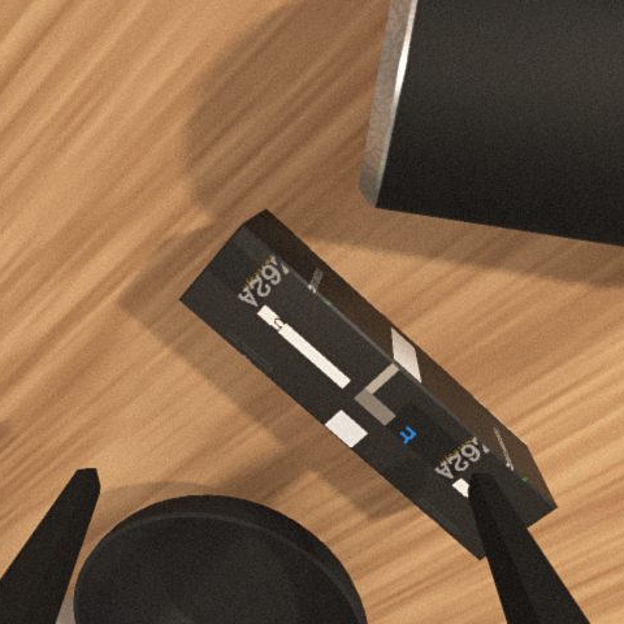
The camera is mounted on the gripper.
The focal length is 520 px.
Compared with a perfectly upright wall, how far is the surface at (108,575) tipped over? roughly 37 deg
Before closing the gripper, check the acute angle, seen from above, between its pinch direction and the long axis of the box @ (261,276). roughly 40 deg
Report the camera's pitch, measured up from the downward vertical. roughly 19 deg
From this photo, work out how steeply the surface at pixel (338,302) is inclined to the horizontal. roughly 89 deg
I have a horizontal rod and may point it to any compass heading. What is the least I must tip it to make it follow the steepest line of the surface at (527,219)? roughly 60 deg
